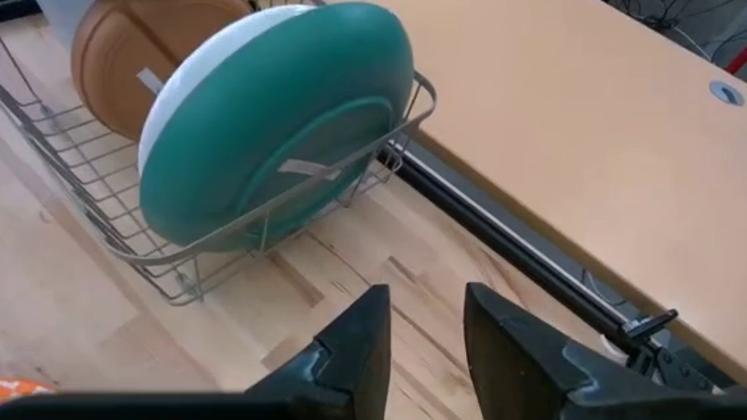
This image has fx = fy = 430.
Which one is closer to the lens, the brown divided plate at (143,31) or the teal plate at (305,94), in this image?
The teal plate.
